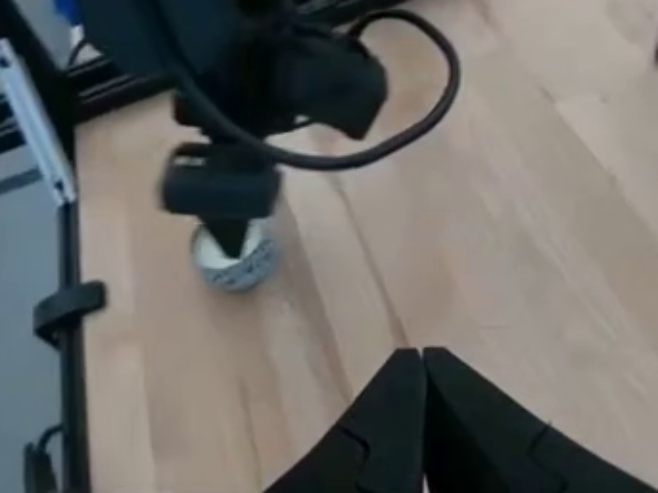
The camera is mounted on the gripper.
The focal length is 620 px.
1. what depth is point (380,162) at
roughly 52.0 centimeters
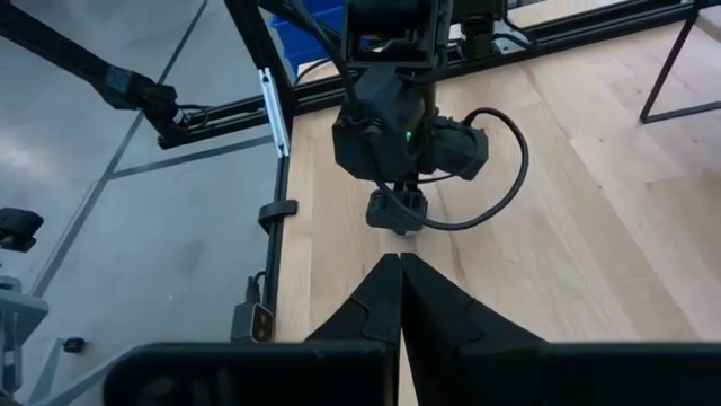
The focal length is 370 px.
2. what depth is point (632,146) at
roughly 47.4 centimeters
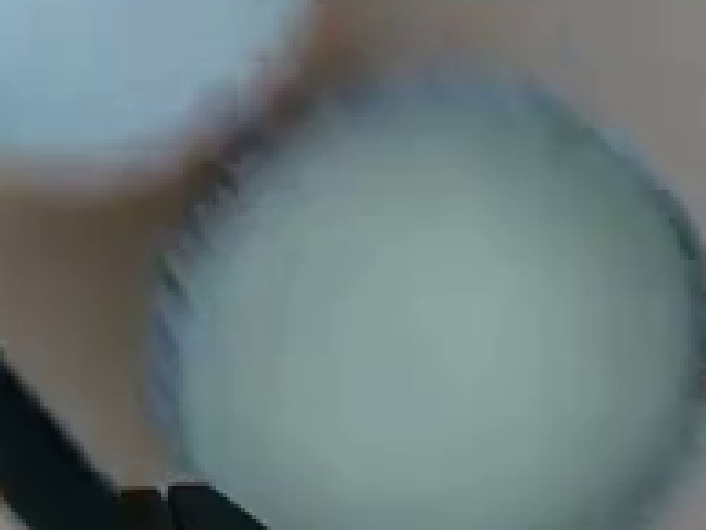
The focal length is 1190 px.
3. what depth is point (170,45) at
roughly 11.5 centimeters
